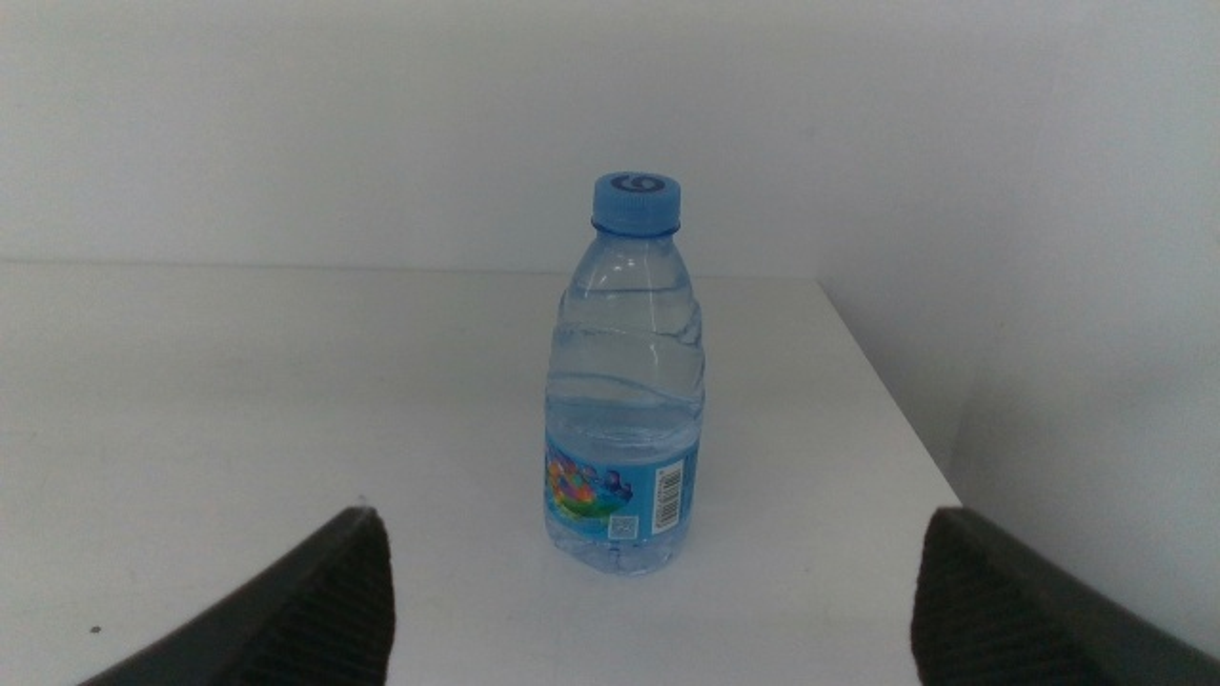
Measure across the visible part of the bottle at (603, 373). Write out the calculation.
Physical span ≈ 6.1 cm
Edge pixels: (550, 372), (702, 375)
Span in the image = sqrt((702 - 550)^2 + (375 - 372)^2) = 152 px
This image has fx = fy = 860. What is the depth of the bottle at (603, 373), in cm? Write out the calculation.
Distance from the camera = focal length * physical span / span in the image = 860 * 6.1 / 152 = 34.5 cm
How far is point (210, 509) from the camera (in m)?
0.393
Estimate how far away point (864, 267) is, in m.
0.648
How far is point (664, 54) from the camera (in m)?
0.564
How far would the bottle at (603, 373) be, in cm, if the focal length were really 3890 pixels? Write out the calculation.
Distance from the camera = focal length * physical span / span in the image = 3890 * 6.1 / 152 = 156.1 cm
